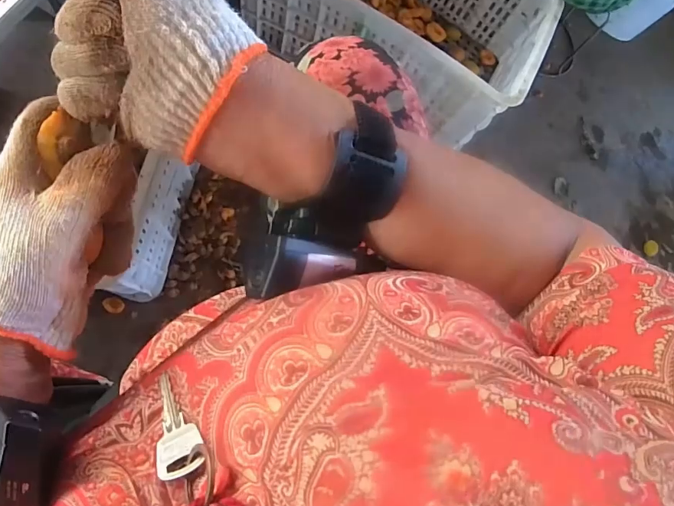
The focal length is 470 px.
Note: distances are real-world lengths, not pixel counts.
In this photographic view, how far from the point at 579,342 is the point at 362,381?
0.106m

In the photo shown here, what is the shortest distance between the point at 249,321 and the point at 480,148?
0.874 meters

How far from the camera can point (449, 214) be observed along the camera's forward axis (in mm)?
217

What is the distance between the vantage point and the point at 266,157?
0.198 m

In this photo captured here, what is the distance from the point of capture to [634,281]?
0.625ft

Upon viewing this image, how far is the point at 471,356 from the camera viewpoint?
16.1 centimetres

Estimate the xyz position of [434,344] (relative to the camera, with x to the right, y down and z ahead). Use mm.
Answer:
(36, 33, 167)

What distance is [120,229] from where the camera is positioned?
226 mm

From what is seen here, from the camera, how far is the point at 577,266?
0.225 m

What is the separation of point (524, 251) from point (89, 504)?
0.235 m

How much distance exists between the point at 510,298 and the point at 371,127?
113 millimetres

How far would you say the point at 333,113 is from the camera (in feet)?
0.646

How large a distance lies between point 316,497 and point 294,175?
0.131 metres

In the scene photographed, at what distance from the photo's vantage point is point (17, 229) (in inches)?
6.72

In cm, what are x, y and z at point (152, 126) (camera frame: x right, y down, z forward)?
(-7.8, -5.6, 18.6)

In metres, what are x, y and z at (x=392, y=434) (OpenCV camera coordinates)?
(0.019, 0.057, 0.141)

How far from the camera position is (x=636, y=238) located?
102.0 cm
